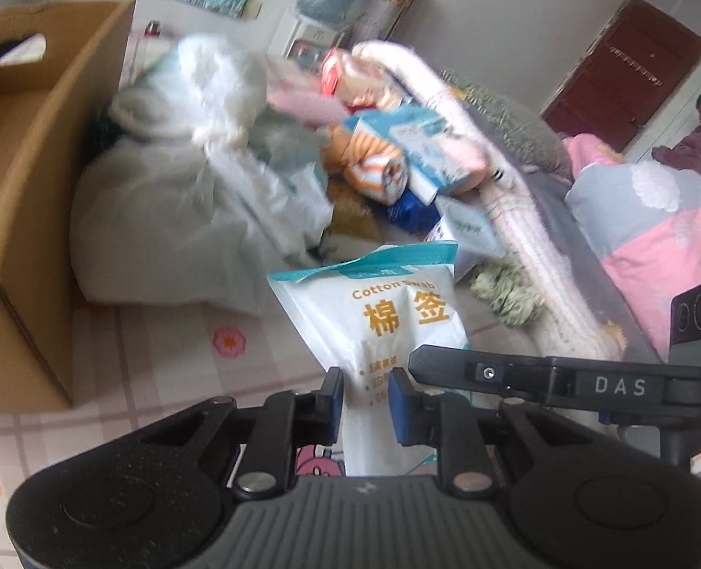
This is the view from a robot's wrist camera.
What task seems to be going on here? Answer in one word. Tidying
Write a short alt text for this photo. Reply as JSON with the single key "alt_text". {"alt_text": "A black gripper over a checked cloth cluttered with packets, a tied plastic bag and a cardboard box."}
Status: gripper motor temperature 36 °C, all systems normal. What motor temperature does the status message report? 36 °C
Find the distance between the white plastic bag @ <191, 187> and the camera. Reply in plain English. Somewhere near 18.2 cm.
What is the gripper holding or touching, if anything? A white cotton swab packet
